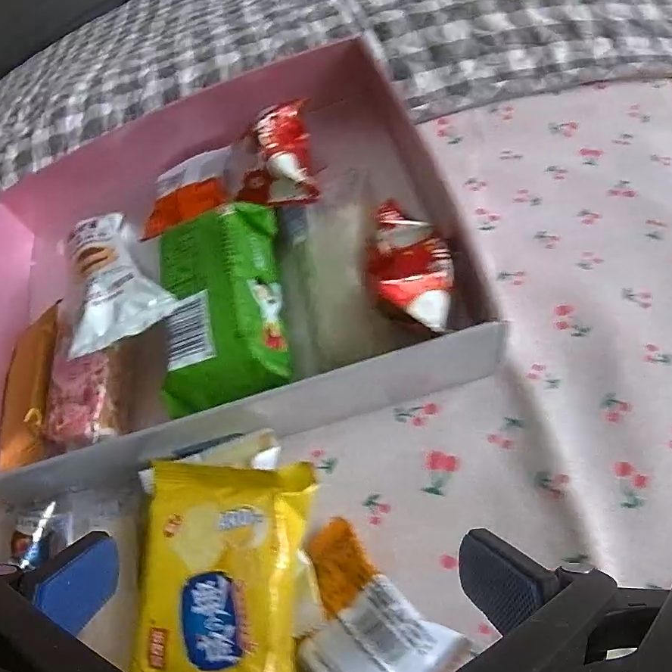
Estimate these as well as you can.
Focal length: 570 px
In the wrist camera image, does the red wrapper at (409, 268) need to be moved right or left to be at the green packet? left
Would a person carrying the red wrapper over to the yellow bag at (223, 538) have to move it toward the right or the left side of the photo? left
Suppose the fingers open to 6.2 centimetres. Is the green packet narrow enough to slip between them? (yes/no) Yes.
On screen, must the red wrapper move down or up to reach the yellow bag at (223, 538)? down
